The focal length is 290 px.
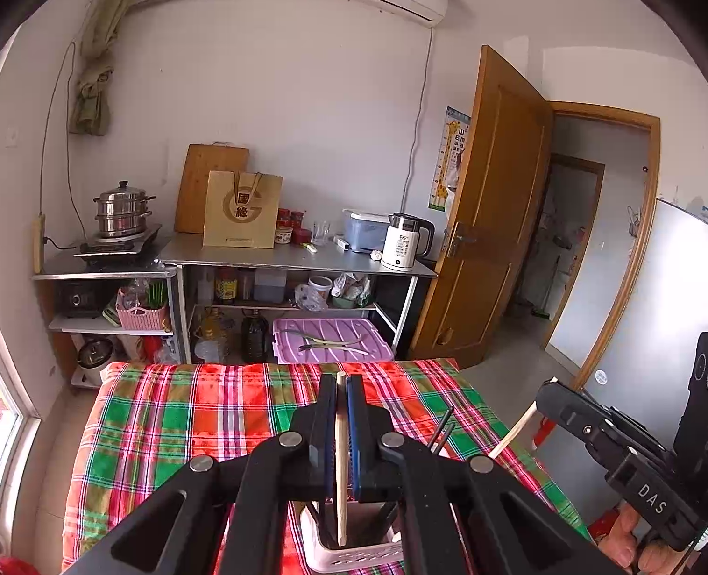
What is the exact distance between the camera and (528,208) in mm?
1500

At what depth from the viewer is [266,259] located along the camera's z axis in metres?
1.078

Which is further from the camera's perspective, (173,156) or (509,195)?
(509,195)

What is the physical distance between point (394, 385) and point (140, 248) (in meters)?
0.966

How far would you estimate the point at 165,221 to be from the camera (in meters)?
1.183

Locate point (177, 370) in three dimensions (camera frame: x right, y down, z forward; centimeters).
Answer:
(-33.6, 15.3, 45.5)

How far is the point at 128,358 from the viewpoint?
1115 mm

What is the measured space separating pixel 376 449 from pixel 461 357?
6.323 feet

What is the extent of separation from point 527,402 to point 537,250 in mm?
2184

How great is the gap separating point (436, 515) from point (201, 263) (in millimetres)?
1056

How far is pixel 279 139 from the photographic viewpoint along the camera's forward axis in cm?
125.7

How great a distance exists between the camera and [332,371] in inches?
22.40

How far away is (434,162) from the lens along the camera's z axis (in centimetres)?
158.0

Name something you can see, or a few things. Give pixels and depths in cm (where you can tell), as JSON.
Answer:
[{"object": "white utensil basket", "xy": [356, 558]}, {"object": "wooden chopstick", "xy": [342, 458]}, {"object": "plaid-covered table", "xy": [169, 416], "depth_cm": 35.4}]

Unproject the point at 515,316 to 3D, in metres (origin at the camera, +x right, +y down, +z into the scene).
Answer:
(1.990, 0.329, 3.128)

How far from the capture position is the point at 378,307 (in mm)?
1619

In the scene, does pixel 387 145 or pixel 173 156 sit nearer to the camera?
pixel 173 156

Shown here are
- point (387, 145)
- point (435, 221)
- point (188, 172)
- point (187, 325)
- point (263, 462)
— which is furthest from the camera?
point (435, 221)
